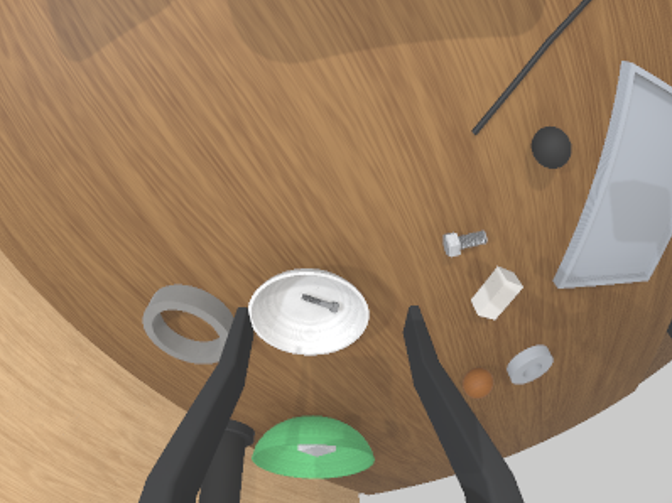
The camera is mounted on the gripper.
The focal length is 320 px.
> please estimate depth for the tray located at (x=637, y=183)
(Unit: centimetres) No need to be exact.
23 cm
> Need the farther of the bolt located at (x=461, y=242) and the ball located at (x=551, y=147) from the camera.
the bolt
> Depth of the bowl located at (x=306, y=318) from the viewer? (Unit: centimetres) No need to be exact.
31 cm
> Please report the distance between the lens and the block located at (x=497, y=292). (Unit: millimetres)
279 mm
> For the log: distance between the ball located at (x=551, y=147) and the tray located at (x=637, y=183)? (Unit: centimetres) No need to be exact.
17 cm
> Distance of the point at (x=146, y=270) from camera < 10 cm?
nope
